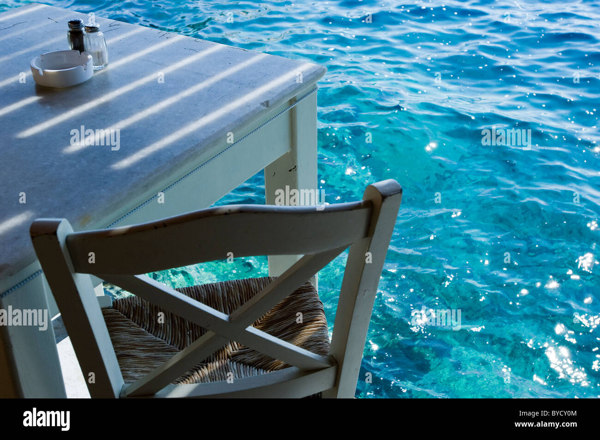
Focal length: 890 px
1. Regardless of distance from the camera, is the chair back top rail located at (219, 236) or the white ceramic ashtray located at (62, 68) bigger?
Going with the chair back top rail.
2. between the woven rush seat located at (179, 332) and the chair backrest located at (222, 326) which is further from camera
The woven rush seat is the farther one.
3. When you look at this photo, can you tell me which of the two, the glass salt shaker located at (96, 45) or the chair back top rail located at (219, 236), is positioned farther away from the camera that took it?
The glass salt shaker is farther.
